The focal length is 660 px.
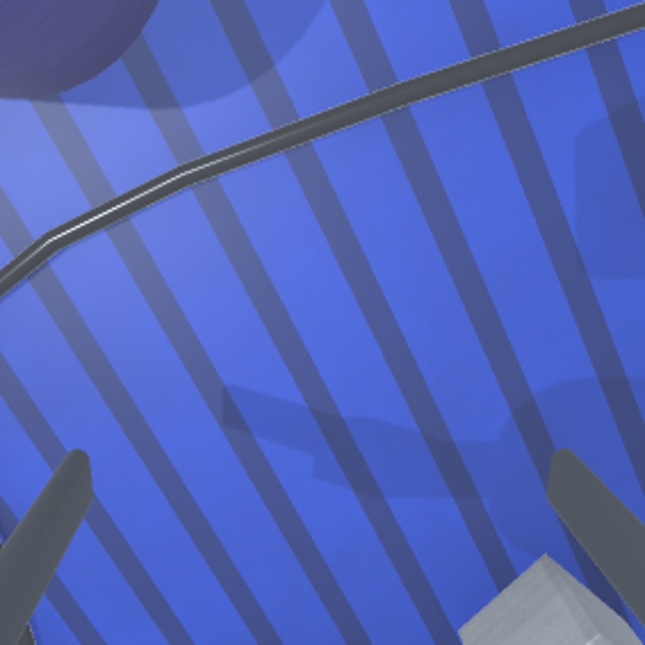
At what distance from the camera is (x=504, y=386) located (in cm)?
20.3

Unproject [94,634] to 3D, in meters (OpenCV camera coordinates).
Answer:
(-0.079, 0.108, 0.215)

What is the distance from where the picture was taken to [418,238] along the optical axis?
19.2cm

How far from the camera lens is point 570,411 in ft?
0.675

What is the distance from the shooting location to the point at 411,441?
205mm

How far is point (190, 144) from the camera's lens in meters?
0.182

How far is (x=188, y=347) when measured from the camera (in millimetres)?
195

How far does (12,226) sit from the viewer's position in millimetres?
184

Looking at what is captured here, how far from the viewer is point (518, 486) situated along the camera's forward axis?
211 mm

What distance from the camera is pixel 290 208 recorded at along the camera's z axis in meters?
0.188
